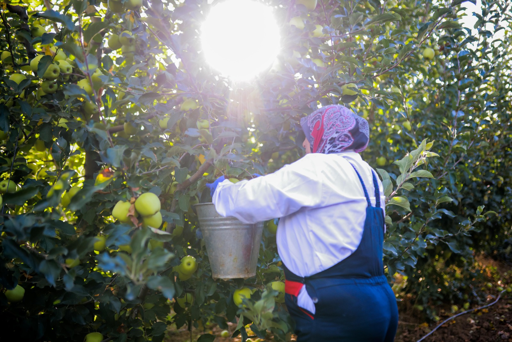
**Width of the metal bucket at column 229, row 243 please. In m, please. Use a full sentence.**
The width across the metal bucket at column 229, row 243 works out to 0.33 meters.

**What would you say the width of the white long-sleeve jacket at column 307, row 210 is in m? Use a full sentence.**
The estimated width of the white long-sleeve jacket at column 307, row 210 is 0.56 meters.

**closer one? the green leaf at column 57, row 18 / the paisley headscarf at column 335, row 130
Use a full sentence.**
Comparing the green leaf at column 57, row 18 with the paisley headscarf at column 335, row 130, the nearer to the camera is the green leaf.

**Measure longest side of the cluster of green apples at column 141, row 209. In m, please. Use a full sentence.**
The overall length of the cluster of green apples at column 141, row 209 works out to 0.15 meters.

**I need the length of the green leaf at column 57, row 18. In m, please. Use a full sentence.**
Measured along its longest side, the green leaf at column 57, row 18 is about 0.13 meters.

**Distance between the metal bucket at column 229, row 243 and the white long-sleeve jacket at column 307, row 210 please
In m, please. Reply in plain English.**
Straight-line distance, the metal bucket at column 229, row 243 to the white long-sleeve jacket at column 307, row 210: 0.32 meters.

